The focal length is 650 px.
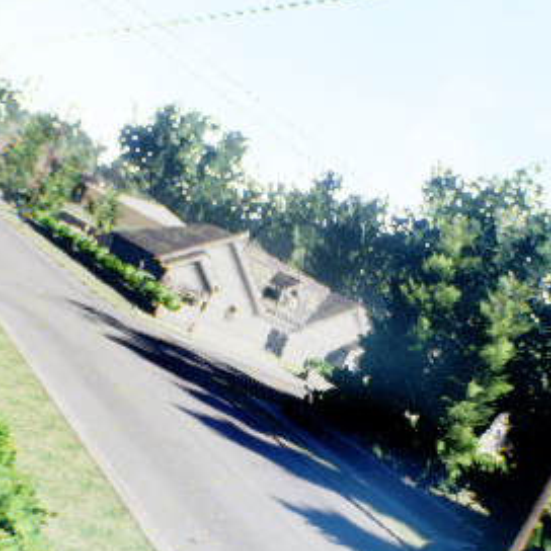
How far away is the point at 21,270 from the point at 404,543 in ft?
85.9

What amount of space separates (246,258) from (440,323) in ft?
98.7

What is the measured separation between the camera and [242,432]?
21589mm

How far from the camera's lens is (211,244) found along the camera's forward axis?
53491 mm

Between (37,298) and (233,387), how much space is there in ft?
29.9

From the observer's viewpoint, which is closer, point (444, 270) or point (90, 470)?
point (90, 470)

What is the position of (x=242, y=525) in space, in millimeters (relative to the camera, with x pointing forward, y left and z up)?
(12834, 705, -5193)

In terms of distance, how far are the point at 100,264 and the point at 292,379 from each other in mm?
18926

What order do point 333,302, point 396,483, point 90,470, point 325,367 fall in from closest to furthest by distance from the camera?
1. point 90,470
2. point 396,483
3. point 325,367
4. point 333,302

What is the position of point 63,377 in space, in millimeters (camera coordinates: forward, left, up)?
(18365, 5783, -2943)

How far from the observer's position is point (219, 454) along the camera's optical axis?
17.5 m

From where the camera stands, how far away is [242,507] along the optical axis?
45.9ft

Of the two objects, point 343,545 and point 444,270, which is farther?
point 444,270

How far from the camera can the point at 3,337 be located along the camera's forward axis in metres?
19.3

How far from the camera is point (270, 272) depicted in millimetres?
61392

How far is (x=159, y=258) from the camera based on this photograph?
5176 centimetres

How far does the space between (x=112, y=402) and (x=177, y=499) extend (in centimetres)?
587

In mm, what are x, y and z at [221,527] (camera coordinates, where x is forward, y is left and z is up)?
(12280, 1074, -4999)

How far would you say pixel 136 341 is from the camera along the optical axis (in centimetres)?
3028

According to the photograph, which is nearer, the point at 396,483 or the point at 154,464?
the point at 154,464

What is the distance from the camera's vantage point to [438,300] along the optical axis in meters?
26.2

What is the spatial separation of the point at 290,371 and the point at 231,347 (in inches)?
227

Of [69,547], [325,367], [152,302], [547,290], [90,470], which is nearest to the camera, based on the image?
[69,547]
